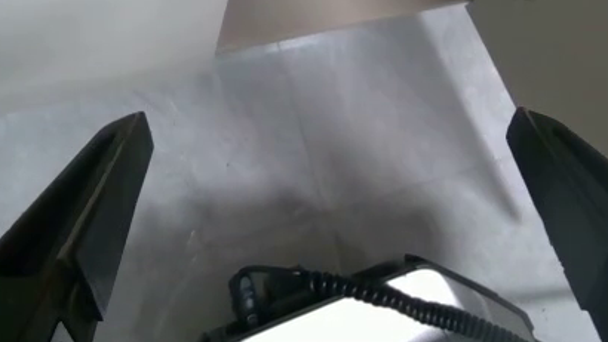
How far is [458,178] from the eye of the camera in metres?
0.78

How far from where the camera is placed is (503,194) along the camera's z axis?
0.80 m

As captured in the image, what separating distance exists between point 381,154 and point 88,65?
18.55 inches

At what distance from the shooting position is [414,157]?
2.508 feet

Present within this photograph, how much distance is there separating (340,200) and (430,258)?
0.17m

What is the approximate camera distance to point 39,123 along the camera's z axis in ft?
1.99

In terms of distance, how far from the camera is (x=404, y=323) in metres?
0.52

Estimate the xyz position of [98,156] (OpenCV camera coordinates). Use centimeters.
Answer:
(-4.8, -0.4, 11.1)

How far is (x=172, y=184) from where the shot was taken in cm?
65.8

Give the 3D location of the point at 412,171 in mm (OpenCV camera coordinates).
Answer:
(170, -1, 763)

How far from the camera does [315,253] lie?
2.346 ft

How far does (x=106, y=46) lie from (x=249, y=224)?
14.85 inches

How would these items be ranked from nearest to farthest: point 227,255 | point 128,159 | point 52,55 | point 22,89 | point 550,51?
point 128,159 → point 52,55 → point 22,89 → point 550,51 → point 227,255

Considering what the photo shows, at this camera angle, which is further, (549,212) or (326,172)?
(326,172)

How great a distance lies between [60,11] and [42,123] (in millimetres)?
380

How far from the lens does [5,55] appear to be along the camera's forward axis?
1.035ft

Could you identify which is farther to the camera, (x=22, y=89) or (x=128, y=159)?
(x=22, y=89)

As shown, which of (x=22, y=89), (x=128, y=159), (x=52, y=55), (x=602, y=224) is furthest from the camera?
(x=22, y=89)

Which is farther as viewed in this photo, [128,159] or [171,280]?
[171,280]

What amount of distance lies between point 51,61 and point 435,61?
0.60 metres

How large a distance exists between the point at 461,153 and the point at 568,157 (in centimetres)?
70.9

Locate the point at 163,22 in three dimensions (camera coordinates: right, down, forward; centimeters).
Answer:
(-10.4, -11.0, 35.0)

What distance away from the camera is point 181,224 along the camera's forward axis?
661 mm
